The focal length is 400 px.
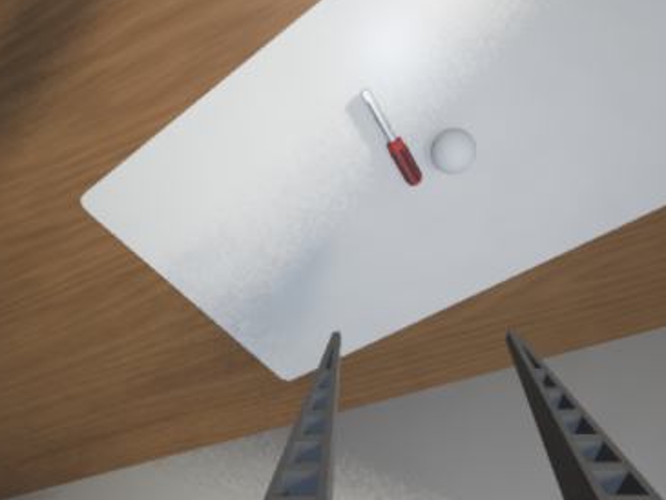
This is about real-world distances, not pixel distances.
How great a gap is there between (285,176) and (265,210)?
48mm

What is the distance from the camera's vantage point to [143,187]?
0.440m

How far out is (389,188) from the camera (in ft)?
1.386

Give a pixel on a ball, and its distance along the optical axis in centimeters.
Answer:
[453, 150], 35.4 centimeters

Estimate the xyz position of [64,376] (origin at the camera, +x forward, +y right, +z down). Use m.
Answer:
(0.622, -0.397, 0.189)

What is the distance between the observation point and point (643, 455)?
1.754 ft

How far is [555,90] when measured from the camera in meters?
0.358

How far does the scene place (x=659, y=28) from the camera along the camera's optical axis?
1.067 feet

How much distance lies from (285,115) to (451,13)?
171 mm

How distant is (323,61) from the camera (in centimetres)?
36.0

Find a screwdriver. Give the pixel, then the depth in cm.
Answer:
(393, 143), 37.9 cm

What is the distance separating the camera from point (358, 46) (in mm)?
351

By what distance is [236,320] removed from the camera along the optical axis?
53.8 centimetres

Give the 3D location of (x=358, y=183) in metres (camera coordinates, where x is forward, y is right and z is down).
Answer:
(0.421, 0.028, -0.071)
